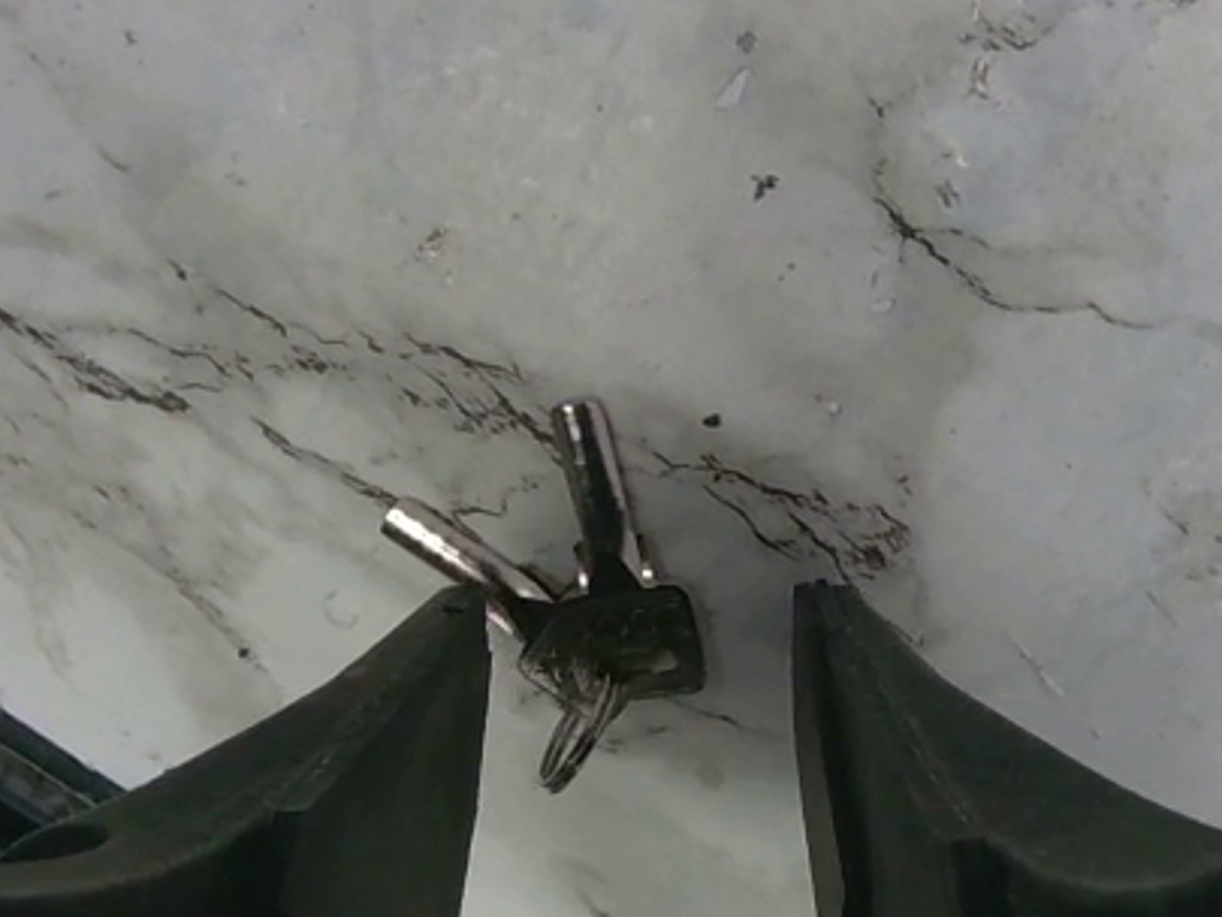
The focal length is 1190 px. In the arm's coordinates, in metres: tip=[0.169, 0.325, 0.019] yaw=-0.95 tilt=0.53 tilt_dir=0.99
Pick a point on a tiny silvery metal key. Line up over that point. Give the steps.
Tiny silvery metal key: at (586, 601)
Spot straight below the gripper: (651, 600)
Gap right in the image: about -0.010 m
Gap up in the image: about -0.002 m
Image right, in the arm's axes = (cos(yaw), sin(yaw)) = (cos(-0.95), sin(-0.95)) = (0.582, -0.813)
Image up, in the arm's axes = (-sin(yaw), cos(yaw)) = (0.813, 0.582)
Move = gap right * image right + gap up * image up = -0.010 * (0.582, -0.813) + (-0.002) * (0.813, 0.582) = (-0.007, 0.007) m
New position = tip + move = (0.169, 0.325) + (-0.007, 0.007) = (0.162, 0.332) m
Distance to move = sqrt((-0.007)^2 + 0.007^2) = 0.010 m
Already lined up (within 0.02 m)? 0.010 < 0.02, so yes
